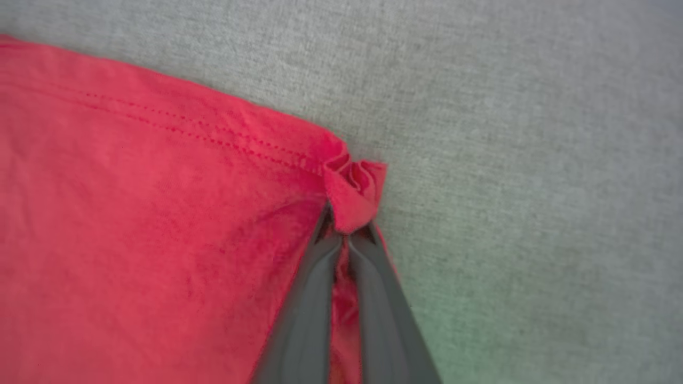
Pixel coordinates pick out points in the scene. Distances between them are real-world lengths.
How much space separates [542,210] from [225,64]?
0.128m

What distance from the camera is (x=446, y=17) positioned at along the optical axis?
9.4 cm

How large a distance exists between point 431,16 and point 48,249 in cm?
16.7

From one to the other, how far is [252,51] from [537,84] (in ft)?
0.347

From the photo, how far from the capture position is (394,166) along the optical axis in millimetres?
93

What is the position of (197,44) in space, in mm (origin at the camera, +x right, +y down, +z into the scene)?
(-49, -51, 89)

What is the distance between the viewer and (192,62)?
8.9 centimetres

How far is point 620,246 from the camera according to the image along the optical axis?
0.329 ft

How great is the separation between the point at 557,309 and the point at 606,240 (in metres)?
0.034

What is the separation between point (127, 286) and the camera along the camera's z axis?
9.2cm

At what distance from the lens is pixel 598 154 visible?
3.88 inches

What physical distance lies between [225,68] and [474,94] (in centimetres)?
8.9

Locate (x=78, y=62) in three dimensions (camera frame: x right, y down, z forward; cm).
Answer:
(-9.4, -4.6, 8.9)

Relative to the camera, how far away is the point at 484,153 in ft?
0.313

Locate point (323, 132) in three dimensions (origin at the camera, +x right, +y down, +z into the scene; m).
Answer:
(-0.006, -0.020, 0.091)

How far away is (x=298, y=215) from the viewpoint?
96 millimetres

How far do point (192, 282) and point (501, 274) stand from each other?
0.115 meters

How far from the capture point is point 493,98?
95 millimetres
